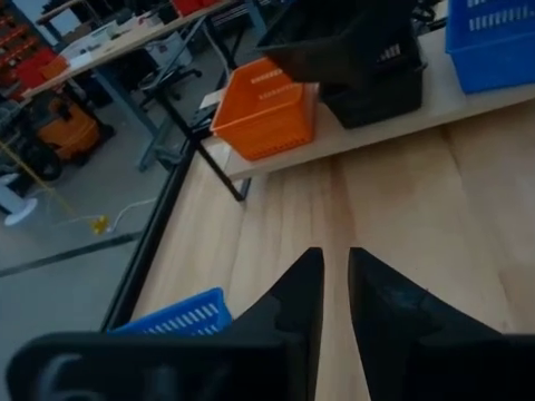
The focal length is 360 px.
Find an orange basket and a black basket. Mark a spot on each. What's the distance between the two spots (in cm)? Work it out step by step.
Orange basket: at (262, 123), depth ≈ 40.1 cm
Black basket: at (339, 50), depth ≈ 28.5 cm
Offset across the image ≈ 8.2 cm
Depth offset = 40.1 − 28.5 = 11.6 cm
Straight-line distance = √(offset across the image² + depth offset²) = √(8.2² + 11.6²) = 14.2 cm
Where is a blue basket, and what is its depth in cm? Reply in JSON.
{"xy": [512, 37], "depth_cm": 31.9}
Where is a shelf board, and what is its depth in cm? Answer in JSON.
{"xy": [450, 106], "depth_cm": 37.7}
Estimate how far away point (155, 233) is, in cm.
49.8
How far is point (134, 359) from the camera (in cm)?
3.4
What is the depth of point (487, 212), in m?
0.327
